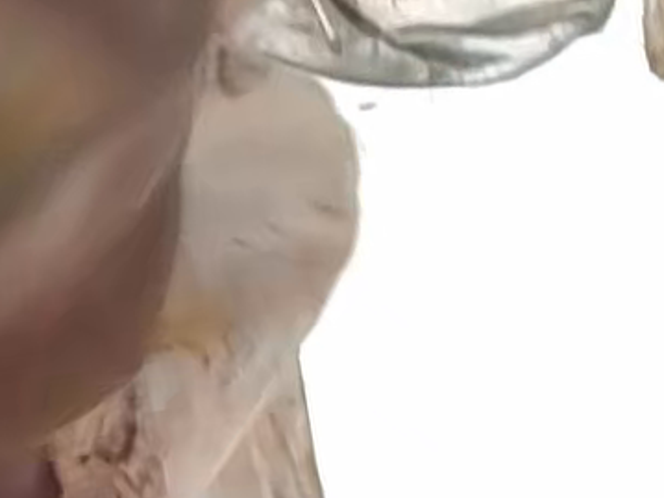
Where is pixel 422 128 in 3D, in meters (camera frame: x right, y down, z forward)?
(0.042, -0.058, 0.591)

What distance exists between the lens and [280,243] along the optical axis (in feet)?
0.836

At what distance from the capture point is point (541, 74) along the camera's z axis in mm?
615

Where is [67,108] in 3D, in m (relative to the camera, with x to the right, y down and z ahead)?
(-0.025, -0.013, 0.111)

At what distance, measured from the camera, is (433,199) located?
572 millimetres

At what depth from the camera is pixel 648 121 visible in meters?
0.602

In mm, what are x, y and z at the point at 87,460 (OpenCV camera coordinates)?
(-42, 36, 207)

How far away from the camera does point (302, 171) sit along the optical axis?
0.245m

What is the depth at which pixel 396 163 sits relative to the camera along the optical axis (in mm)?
580

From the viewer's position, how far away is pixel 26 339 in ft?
0.425

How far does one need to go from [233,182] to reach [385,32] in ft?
1.250

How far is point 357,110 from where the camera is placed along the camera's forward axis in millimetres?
594

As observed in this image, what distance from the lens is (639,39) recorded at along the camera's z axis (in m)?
0.624
